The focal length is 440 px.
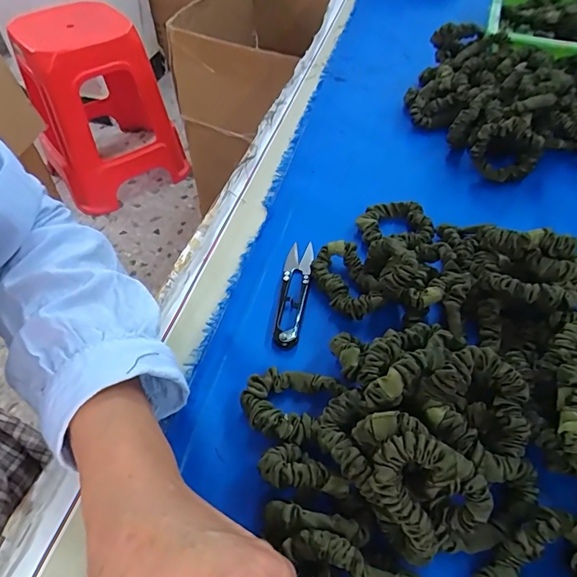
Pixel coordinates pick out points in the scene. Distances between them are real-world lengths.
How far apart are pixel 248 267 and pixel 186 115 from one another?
80.3 cm

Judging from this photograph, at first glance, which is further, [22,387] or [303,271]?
[303,271]

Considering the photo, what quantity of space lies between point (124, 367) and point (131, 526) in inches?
3.29

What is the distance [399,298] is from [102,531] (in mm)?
232

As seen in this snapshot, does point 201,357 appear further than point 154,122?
No

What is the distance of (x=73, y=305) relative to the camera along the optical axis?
0.26 metres

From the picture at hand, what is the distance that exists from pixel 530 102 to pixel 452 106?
0.08 meters

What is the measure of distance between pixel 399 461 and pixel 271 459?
7.5 cm

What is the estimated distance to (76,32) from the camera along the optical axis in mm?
1203

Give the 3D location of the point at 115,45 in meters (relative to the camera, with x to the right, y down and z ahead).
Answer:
(-0.481, -0.679, 1.243)

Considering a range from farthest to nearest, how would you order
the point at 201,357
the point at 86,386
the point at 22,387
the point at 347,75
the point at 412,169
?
1. the point at 347,75
2. the point at 412,169
3. the point at 201,357
4. the point at 22,387
5. the point at 86,386

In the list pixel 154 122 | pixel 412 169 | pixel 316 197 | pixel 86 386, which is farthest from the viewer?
pixel 154 122

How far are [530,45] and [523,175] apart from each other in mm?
210

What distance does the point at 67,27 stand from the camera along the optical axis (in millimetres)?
1205

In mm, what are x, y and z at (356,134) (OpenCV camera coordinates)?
(79, -178, 510)

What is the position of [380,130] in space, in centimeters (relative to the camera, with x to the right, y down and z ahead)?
(10.7, -18.3, 51.2)

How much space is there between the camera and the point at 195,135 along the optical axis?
42.14 inches

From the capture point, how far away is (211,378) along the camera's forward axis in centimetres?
29.9

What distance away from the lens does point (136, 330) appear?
0.879ft

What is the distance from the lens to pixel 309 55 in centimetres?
58.7

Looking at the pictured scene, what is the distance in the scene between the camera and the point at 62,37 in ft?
3.92

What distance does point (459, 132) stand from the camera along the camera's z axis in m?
0.46

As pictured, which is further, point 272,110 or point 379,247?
point 272,110
